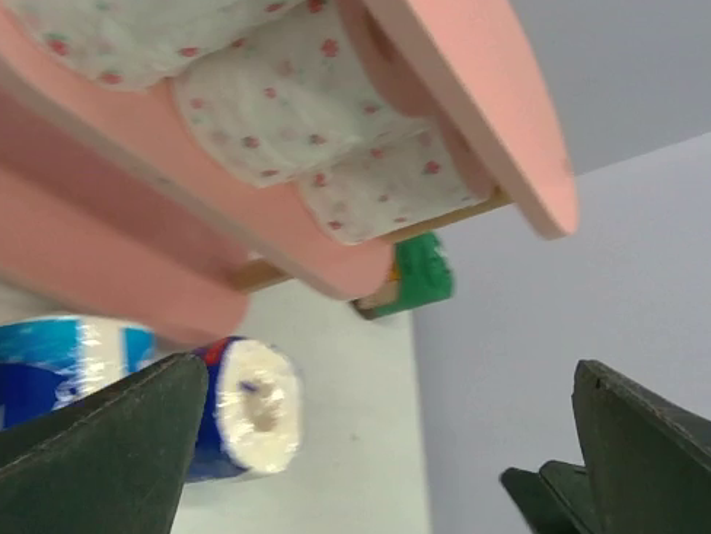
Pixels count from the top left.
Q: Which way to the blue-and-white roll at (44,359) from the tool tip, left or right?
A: With the gripper as reference, the blue-and-white roll at (44,359) sits to the left.
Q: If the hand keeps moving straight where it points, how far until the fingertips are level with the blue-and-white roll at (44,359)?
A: The approach depth from the fingertips to the blue-and-white roll at (44,359) is about 5 inches.
